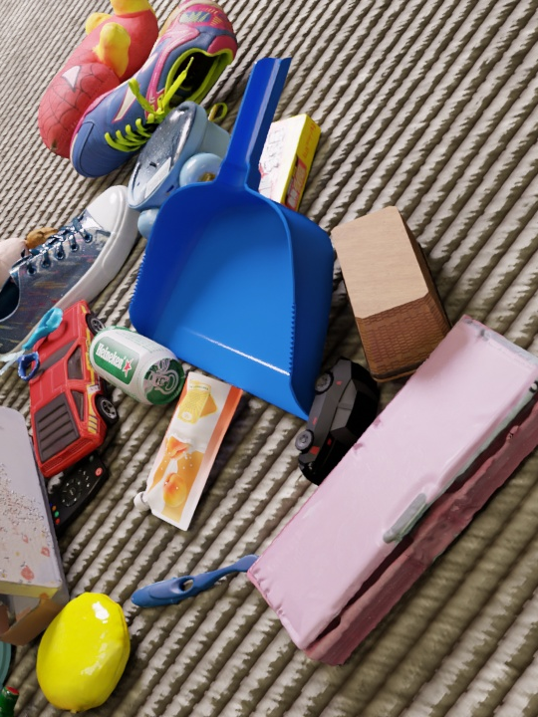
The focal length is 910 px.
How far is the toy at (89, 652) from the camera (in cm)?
72.3
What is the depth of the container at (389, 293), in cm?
64.0
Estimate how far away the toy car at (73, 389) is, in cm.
89.2
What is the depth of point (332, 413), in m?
0.620
